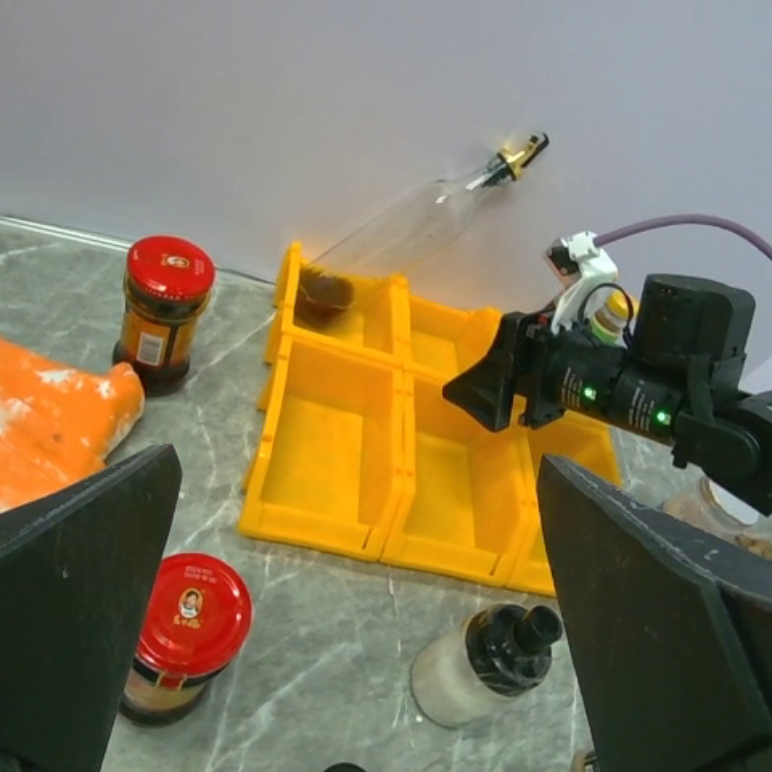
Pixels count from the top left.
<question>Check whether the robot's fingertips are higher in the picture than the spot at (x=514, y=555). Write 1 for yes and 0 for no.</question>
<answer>1</answer>
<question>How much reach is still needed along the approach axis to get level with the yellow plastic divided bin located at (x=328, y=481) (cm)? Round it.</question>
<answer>22 centimetres</answer>
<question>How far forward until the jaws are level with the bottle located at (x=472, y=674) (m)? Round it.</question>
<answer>0.04 metres</answer>
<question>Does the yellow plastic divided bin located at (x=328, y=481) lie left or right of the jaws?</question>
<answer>left</answer>
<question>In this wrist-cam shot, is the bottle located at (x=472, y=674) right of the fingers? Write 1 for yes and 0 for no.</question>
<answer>1</answer>
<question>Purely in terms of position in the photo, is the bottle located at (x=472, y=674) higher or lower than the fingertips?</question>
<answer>lower</answer>
